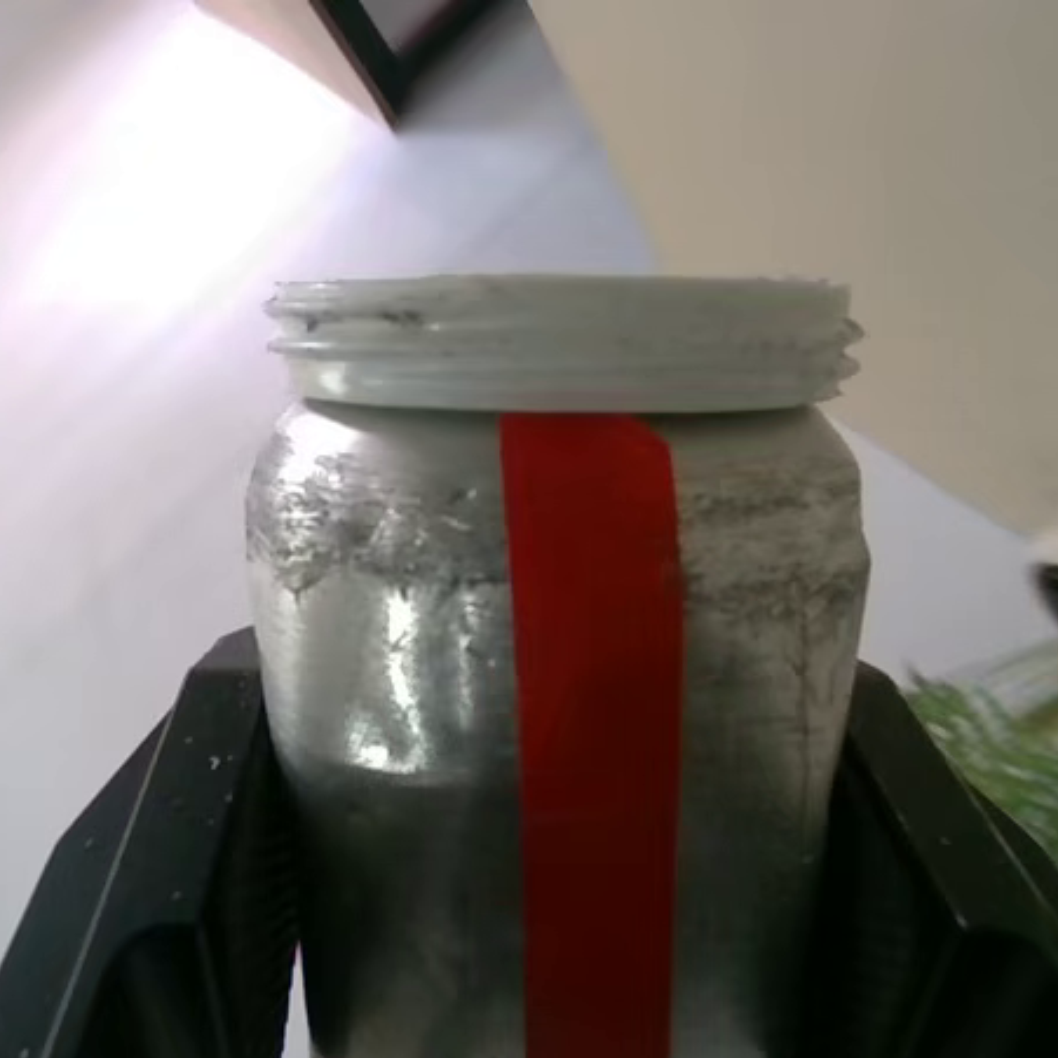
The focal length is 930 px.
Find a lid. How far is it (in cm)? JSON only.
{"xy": [521, 341], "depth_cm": 5.7}
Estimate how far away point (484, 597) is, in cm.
5.7
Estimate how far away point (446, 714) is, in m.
0.059
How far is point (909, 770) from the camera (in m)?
0.066
